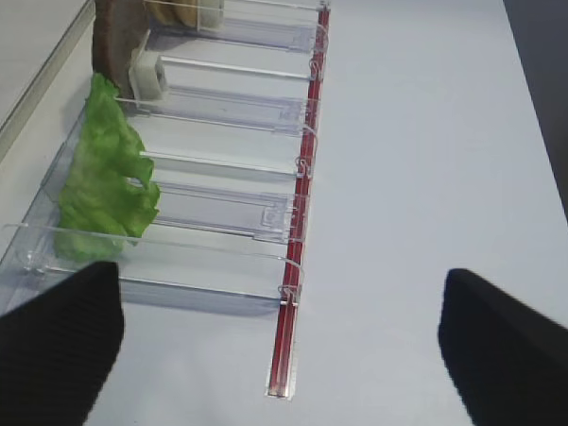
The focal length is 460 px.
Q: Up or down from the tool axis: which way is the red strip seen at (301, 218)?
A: down
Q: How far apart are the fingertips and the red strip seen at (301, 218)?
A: approximately 0.215 m
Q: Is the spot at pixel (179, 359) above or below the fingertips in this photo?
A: below
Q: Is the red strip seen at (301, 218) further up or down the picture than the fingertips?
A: up
